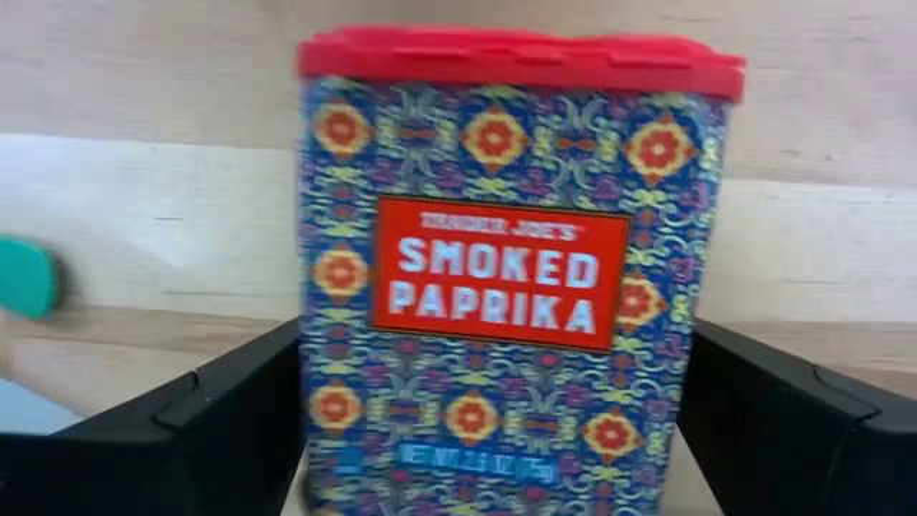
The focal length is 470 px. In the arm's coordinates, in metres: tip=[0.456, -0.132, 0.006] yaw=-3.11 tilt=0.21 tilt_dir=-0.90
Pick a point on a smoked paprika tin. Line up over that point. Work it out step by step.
Smoked paprika tin: at (512, 273)
Going straight down, the gripper lands at: (500, 336)
Gap right in the picture ≈ 0.003 m
Gap up in the picture ≈ 0.023 m
Picture right, in the arm's axes = (cos(yaw), sin(yaw)) = (cos(-3.11), sin(-3.11)) = (-1.000, -0.032)
Picture up, in the arm's axes = (-sin(yaw), cos(yaw)) = (0.032, -1.000)
Move = gap right × picture right + gap up × picture up = 0.003 × (-1.000, -0.032) + 0.023 × (0.032, -1.000) = (-0.002, -0.023) m
Target = tip + move = (0.456, -0.132) + (-0.002, -0.023) = (0.454, -0.155) m
Distance to move = √((-0.002)² + (-0.023)²) = 0.023 m
Lined up before moving (within 0.02 m)? 0.023 ≥ 0.02, so no
